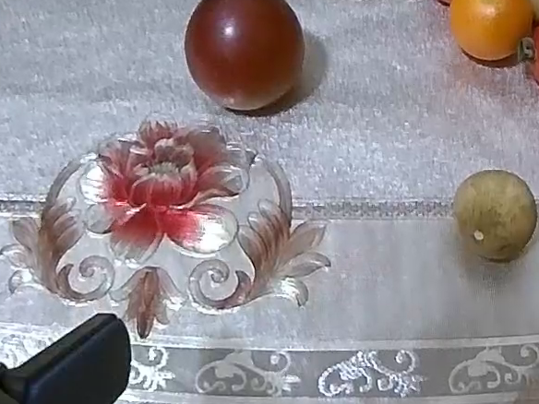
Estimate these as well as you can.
Suppose the dark maroon round fruit at x=243, y=37 gets towed away from the round brownish-green fruit at x=494, y=207. Which side of the dark maroon round fruit at x=243, y=37 is at the back, left or right? Answer: Right
To set a cup at the far right of the pair in the image, next to which object should it go, the dark maroon round fruit at x=243, y=37 or the round brownish-green fruit at x=494, y=207? Answer: The round brownish-green fruit
If the picture were mirrored top-to-bottom, would the round brownish-green fruit at x=494, y=207 then sit nearer the top edge than the dark maroon round fruit at x=243, y=37? Answer: Yes
